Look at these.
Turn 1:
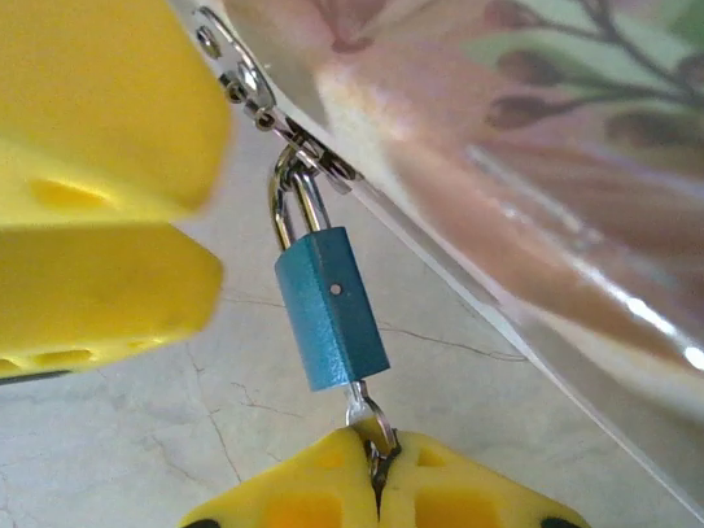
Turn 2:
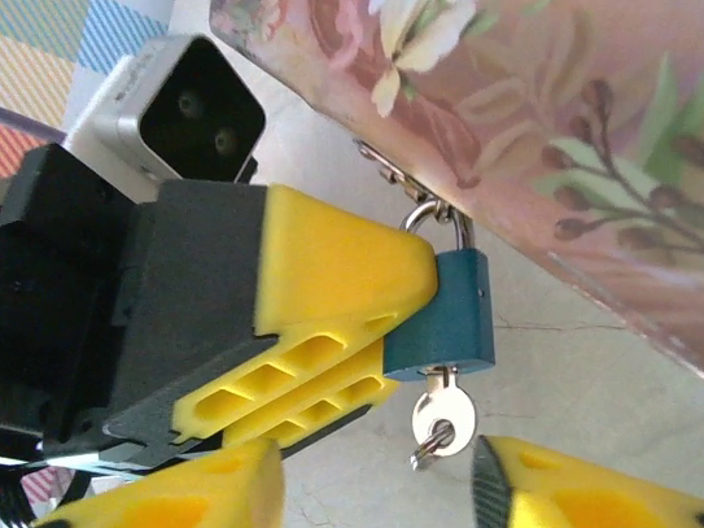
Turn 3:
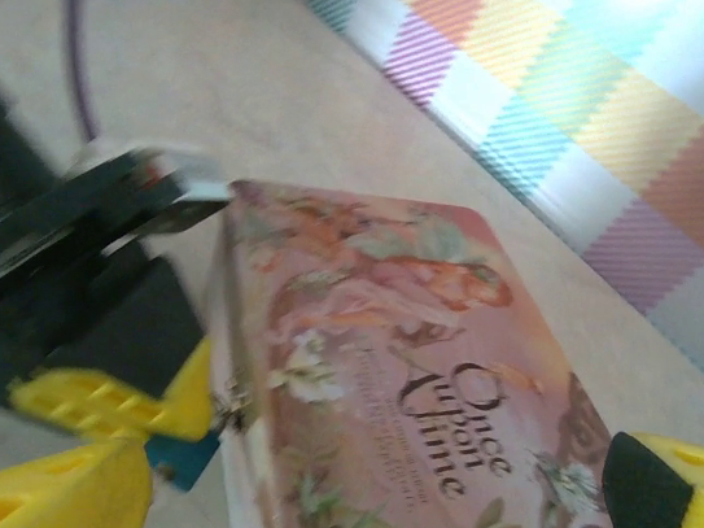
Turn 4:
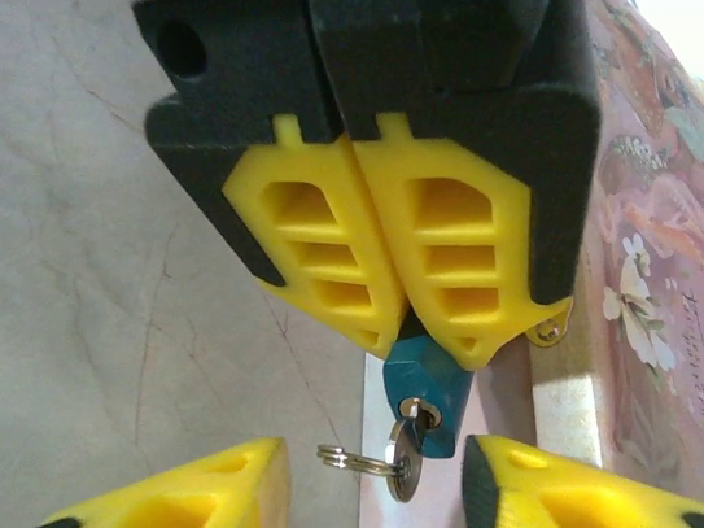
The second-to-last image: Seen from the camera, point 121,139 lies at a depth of 401 mm.
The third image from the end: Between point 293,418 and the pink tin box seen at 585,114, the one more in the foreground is the pink tin box seen at 585,114.
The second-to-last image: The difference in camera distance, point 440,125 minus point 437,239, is 324 mm.
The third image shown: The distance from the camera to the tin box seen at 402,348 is 246 mm.
